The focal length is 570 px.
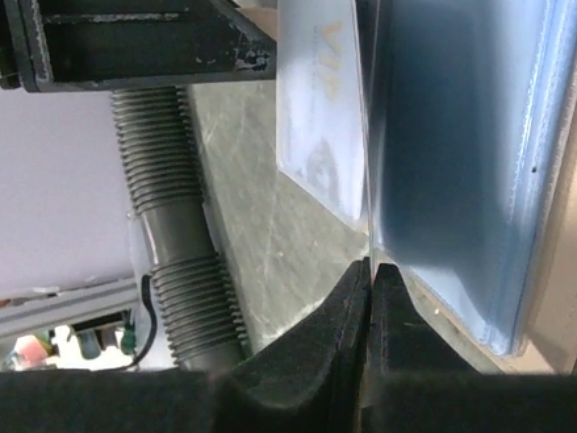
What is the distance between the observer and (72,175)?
67.4 cm

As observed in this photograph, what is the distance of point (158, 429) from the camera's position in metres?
0.033

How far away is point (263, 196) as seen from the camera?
305 millimetres

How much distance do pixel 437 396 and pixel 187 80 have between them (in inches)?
8.10

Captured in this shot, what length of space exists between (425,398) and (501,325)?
0.371ft

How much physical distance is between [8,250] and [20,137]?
0.591 feet

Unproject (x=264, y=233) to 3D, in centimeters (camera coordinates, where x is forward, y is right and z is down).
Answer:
(31.4, -1.1, 0.9)

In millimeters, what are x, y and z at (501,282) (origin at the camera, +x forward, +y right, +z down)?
(131, 51, 16)

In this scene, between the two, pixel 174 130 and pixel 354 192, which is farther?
pixel 174 130

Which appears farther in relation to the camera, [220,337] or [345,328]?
[220,337]

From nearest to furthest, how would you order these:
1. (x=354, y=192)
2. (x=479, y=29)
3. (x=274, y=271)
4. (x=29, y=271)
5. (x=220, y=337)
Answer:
(x=479, y=29) → (x=354, y=192) → (x=274, y=271) → (x=220, y=337) → (x=29, y=271)

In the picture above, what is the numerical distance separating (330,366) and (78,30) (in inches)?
6.91

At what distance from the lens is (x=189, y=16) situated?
21.5 cm

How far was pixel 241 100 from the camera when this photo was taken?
30.6 cm

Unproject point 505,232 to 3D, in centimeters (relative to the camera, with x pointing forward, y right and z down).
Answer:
(12.6, 5.0, 0.4)

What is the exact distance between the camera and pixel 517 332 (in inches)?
5.21

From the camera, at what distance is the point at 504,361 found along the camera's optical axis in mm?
146

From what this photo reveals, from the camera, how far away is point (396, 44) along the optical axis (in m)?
0.150

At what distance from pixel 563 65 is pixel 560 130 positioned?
13 millimetres

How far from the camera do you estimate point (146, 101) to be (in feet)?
1.284

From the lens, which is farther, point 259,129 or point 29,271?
point 29,271

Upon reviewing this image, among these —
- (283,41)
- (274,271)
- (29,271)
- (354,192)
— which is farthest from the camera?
(29,271)

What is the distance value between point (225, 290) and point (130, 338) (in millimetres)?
655
